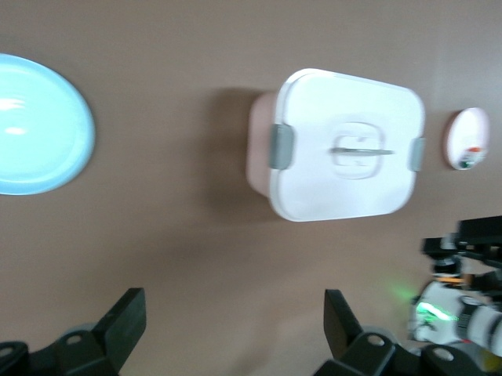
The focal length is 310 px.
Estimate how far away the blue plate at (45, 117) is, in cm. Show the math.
Physical size ≈ 17.0 cm
Opposite edges: (47, 68), (47, 190)
Size in pixels = 190 - 68 = 122 px
Depth = focal length × physical size / size in pixels = 310 × 17.0 / 122 = 43.2 cm
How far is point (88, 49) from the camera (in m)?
0.440
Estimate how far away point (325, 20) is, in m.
0.610
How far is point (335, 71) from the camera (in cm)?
64.7
